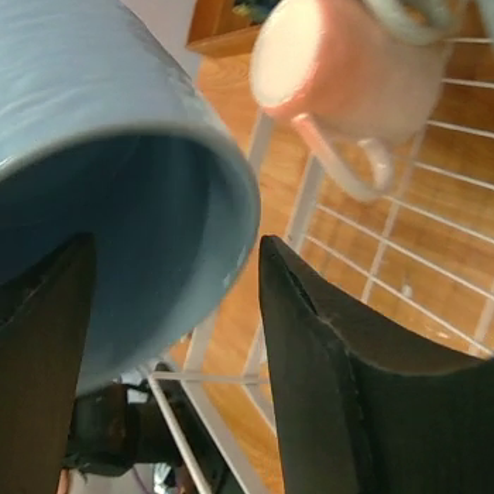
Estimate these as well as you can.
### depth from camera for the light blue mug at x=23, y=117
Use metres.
0.107 metres, roughly.

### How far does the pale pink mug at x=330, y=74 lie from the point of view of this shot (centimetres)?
Its depth is about 30.6 centimetres.

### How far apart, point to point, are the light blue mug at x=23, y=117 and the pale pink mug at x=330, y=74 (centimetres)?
Roughly 23.1 centimetres in a straight line.

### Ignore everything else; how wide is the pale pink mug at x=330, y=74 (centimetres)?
Close to 8.0 centimetres.

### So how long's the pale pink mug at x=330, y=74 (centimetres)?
Around 11.5 centimetres long.

